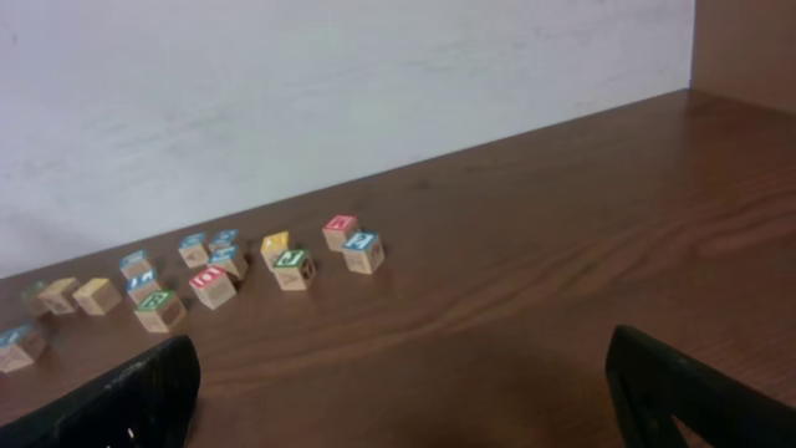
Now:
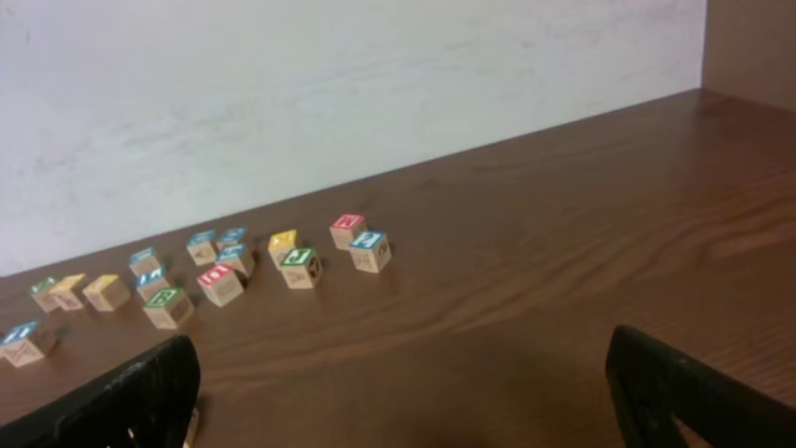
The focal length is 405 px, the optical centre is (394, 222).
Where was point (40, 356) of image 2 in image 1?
[30, 361]
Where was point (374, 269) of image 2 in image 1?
[368, 270]
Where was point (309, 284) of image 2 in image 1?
[302, 286]
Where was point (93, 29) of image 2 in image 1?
[82, 30]
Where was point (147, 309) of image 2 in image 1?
[138, 312]
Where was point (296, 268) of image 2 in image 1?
[289, 269]
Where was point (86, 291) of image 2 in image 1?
[76, 295]
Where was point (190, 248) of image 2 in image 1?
[182, 250]
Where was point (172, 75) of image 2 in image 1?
[162, 76]
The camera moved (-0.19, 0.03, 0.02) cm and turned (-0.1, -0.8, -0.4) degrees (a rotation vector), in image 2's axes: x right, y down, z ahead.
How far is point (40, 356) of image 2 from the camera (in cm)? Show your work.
Same point in image 1: (30, 361)
Lens distortion: small
With the camera's turn undone = (30, 361) rotated by (0.1, 0.8, 0.4) degrees = (39, 356)
Parallax in x = 39 - 40 = -1 px, too small to triangulate
Depth: about 41.5 cm
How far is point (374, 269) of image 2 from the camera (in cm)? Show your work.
Same point in image 1: (368, 270)
Lens distortion: small
With the camera's turn undone = (368, 270) rotated by (0.1, 0.8, 0.4) degrees = (373, 269)
Parallax in x = 373 - 374 = -1 px, too small to triangulate
Depth: about 41.1 cm
